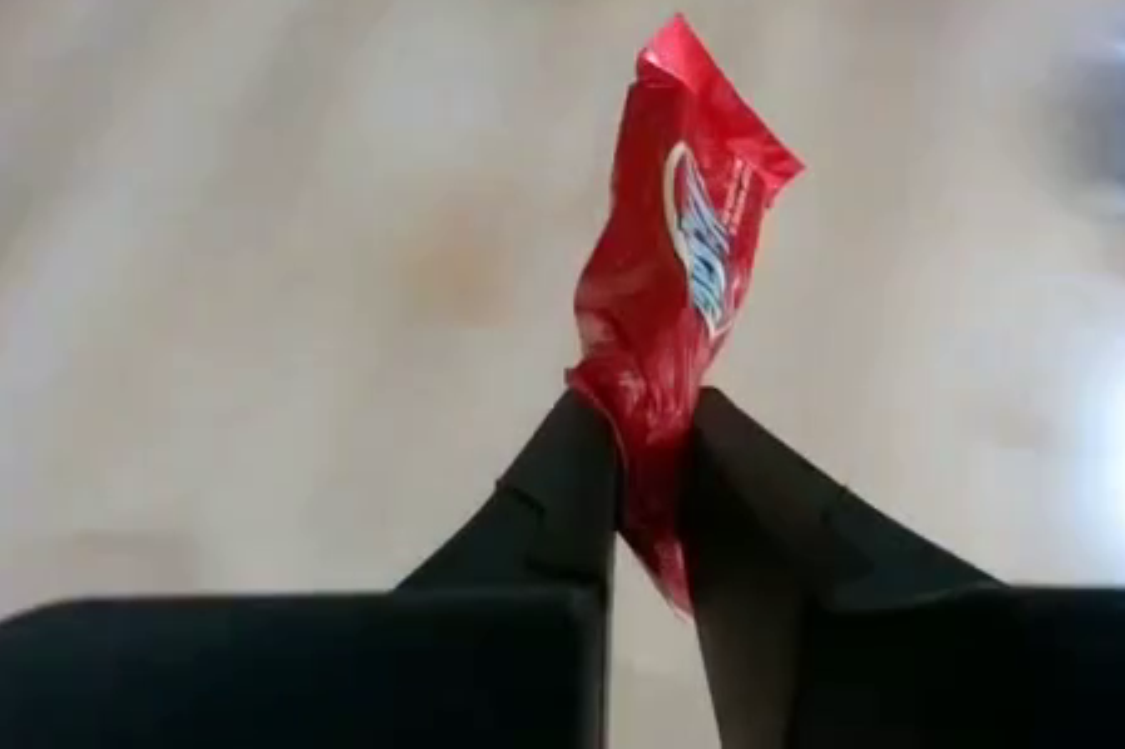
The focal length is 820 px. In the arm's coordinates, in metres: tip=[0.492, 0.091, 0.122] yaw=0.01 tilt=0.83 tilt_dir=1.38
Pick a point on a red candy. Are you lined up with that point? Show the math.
Red candy: pixel (702, 171)
Spot straight below the gripper: (669, 431)
Error right in the image ≈ -0.001 m
Error up in the image ≈ 0.027 m
Image right, in the arm's axes = (cos(yaw), sin(yaw)) = (cos(0.01), sin(0.01)) = (1.000, 0.010)
Image up, in the arm's axes = (-sin(yaw), cos(yaw)) = (-0.010, 1.000)
Move = error right × image right + error up × image up = -0.001 × (1.000, 0.010) + 0.027 × (-0.010, 1.000) = (-0.001, 0.027) m
Target = tip + move = (0.492, 0.091) + (-0.001, 0.027) = (0.491, 0.118) m
Length of the move = √((-0.001)² + 0.027²) = 0.027 m
Lined up (within 0.02 m)? 0.027 ≥ 0.02, so no
